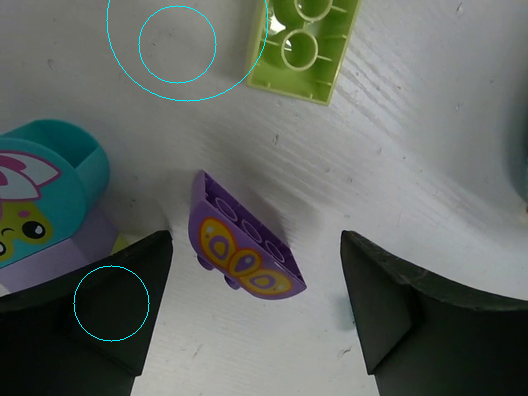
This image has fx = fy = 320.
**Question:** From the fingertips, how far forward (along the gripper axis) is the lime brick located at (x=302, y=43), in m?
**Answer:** 0.03 meters.

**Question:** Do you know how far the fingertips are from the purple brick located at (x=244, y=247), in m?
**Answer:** 0.02 meters.

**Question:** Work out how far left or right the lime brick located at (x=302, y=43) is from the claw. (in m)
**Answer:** Right by 0.02 meters.

